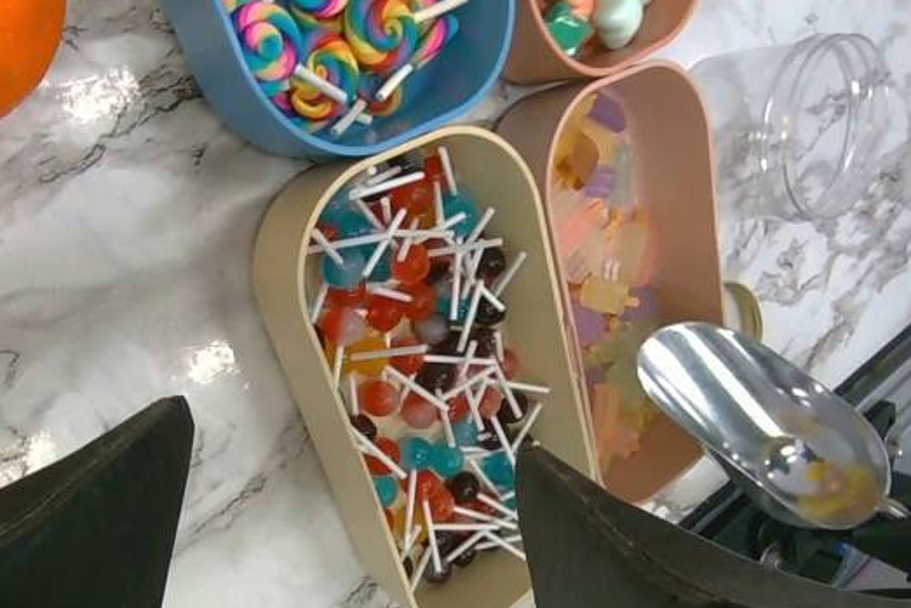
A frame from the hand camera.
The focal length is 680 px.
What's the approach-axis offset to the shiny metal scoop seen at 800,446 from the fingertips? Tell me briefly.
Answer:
Something like 7.8cm.
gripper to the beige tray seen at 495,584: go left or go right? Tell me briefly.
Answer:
Easy: right.
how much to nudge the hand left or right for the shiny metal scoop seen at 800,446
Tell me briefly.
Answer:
For the shiny metal scoop seen at 800,446: 18.4cm right.
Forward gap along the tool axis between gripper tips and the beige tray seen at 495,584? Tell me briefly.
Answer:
3.8cm in the pointing direction.
